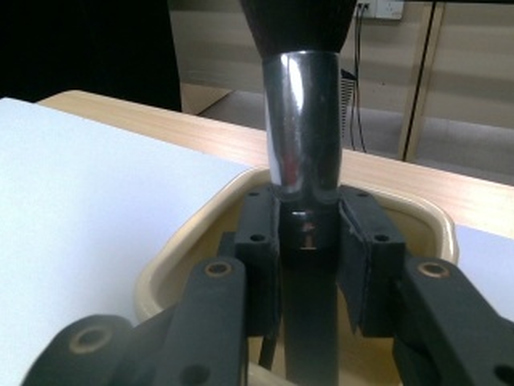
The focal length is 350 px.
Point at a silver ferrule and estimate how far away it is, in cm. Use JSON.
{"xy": [301, 73], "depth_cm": 8.4}
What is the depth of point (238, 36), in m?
1.436
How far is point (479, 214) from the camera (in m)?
0.302
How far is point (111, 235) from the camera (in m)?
0.275
